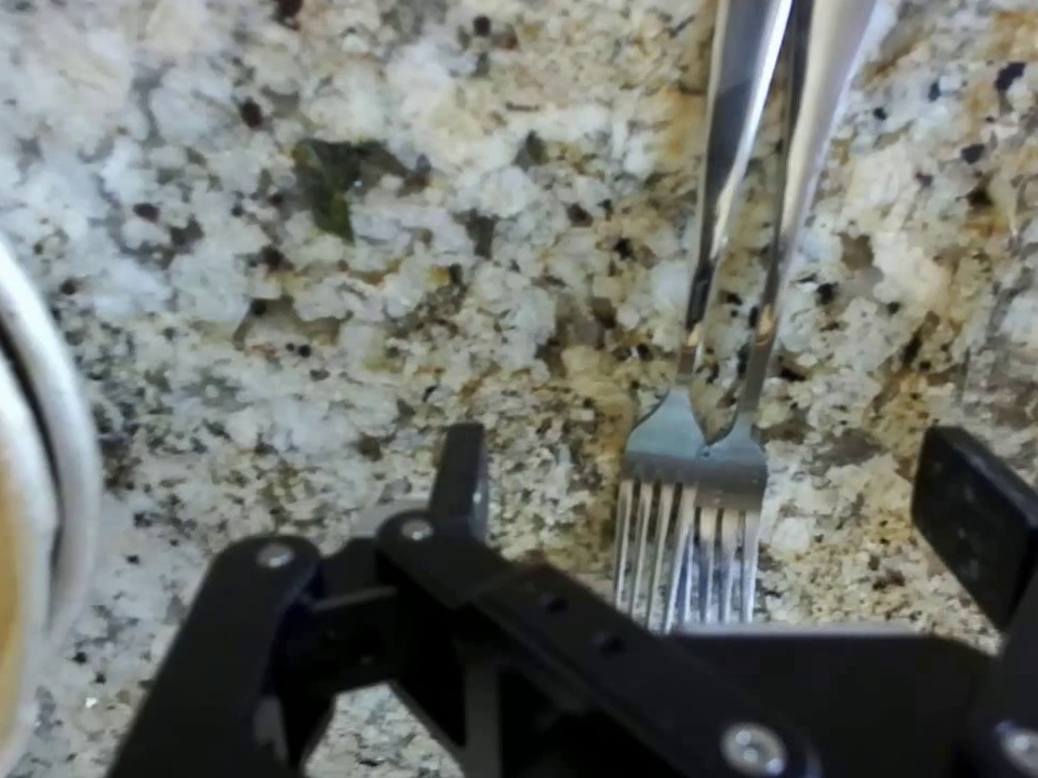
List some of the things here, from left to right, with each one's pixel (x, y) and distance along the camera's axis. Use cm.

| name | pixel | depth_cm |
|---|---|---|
| silver metal fork | [660, 459] | 24.5 |
| silver metal fork | [718, 537] | 25.8 |

